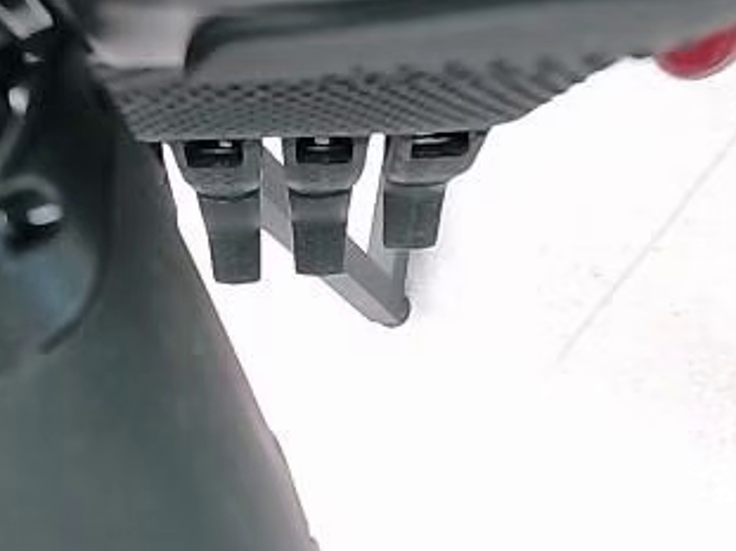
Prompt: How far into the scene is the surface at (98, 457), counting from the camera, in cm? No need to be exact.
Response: 6 cm

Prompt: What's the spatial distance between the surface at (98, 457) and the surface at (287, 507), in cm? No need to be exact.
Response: 3 cm

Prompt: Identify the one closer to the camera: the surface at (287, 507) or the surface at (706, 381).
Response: the surface at (287, 507)

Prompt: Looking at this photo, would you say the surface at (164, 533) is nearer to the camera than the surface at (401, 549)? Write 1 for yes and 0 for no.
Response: 1

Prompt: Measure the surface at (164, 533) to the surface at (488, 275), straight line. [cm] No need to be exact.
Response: 53 cm

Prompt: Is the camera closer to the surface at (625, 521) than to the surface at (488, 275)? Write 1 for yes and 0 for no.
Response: 1

